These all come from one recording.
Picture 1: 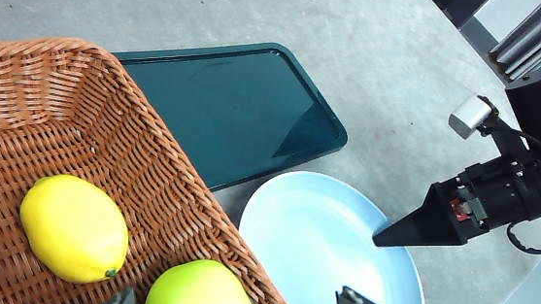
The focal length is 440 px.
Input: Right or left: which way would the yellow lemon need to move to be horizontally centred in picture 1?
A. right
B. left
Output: A
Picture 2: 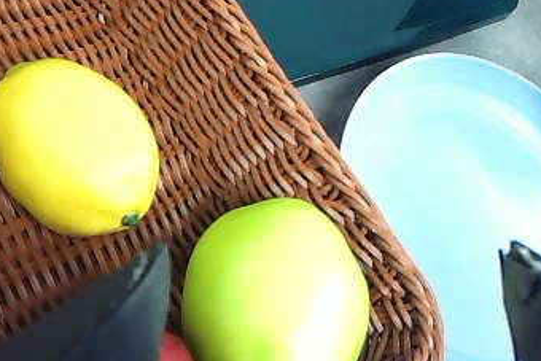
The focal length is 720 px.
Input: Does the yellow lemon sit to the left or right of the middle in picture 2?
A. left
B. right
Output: A
